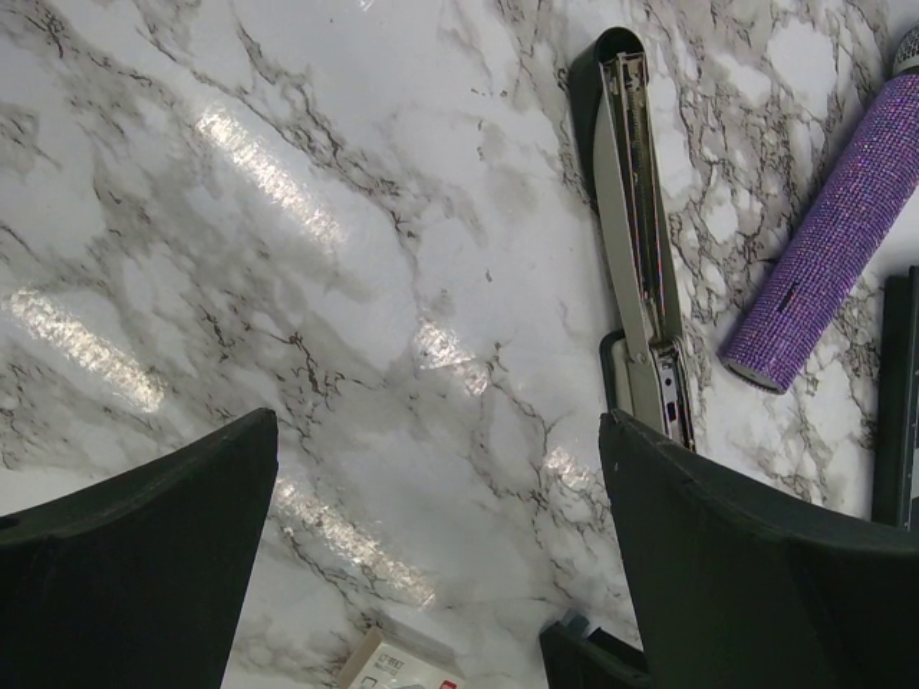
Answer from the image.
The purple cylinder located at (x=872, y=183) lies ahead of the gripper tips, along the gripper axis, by 174 millimeters.
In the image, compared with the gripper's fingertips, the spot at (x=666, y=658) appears lower.
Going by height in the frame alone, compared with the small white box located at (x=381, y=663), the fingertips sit higher.
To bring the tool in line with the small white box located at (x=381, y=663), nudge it left.
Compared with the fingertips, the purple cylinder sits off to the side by 222 millimeters to the right.
